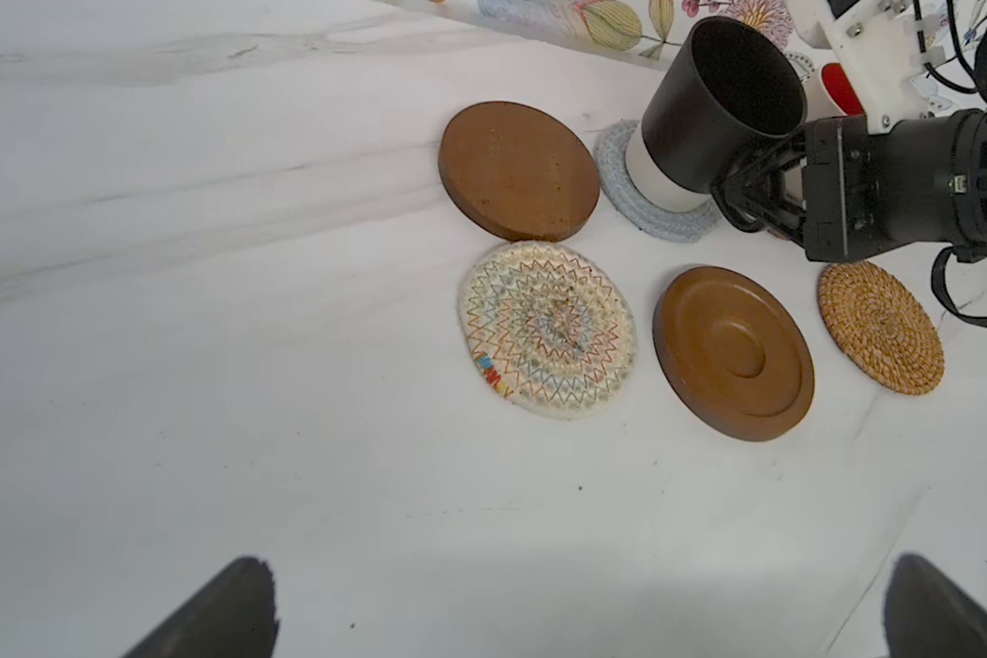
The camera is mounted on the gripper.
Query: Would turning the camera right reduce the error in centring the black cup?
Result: yes
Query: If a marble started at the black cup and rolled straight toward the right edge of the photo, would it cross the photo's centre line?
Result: no
